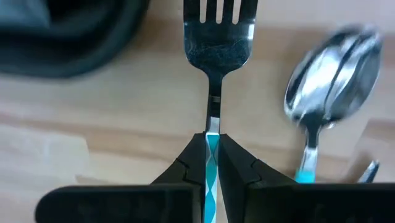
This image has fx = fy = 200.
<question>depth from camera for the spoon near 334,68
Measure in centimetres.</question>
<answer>9.3 centimetres or so.</answer>
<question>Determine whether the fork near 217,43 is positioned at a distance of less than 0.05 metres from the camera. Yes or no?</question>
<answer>No</answer>
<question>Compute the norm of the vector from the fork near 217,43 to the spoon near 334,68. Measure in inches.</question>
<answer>Roughly 2.2 inches in a straight line.</answer>
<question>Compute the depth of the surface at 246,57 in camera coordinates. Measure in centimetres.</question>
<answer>I'd estimate 9.0 centimetres.</answer>
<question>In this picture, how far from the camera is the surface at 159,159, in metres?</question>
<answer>Close to 0.153 metres.</answer>
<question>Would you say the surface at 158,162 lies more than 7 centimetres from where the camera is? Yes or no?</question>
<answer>Yes</answer>
